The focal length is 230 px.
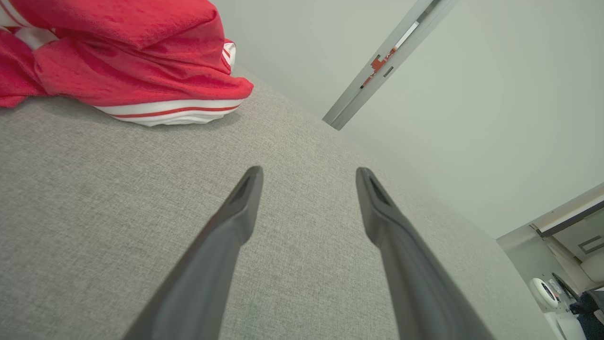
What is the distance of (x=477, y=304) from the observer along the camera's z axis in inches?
13.07

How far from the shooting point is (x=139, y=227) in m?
0.159

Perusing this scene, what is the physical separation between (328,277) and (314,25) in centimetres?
62.5

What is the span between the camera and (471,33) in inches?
22.80

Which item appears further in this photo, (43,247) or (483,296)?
(483,296)

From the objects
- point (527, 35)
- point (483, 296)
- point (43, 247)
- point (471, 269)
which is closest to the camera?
point (43, 247)

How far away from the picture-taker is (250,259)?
189mm

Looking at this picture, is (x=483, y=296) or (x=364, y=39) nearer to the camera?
(x=483, y=296)

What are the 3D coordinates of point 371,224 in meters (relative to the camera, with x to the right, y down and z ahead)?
(0.025, 0.020, 0.085)

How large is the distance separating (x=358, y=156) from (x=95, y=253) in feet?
1.238

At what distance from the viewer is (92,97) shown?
0.171 m

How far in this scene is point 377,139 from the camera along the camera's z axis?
0.797 meters

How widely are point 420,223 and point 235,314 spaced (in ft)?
1.091

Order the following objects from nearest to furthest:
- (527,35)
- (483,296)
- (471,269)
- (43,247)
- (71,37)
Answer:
1. (43,247)
2. (71,37)
3. (483,296)
4. (471,269)
5. (527,35)

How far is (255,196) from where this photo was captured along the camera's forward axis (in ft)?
0.297

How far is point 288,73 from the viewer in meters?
0.690

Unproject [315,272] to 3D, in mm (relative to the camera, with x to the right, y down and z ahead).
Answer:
(12, 93, 214)

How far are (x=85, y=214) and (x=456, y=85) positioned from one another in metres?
0.836

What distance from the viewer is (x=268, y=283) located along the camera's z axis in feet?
0.611

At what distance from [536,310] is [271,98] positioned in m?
0.715

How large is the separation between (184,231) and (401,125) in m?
0.742

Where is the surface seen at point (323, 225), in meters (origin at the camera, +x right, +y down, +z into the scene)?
(0.023, 0.060, 0.254)
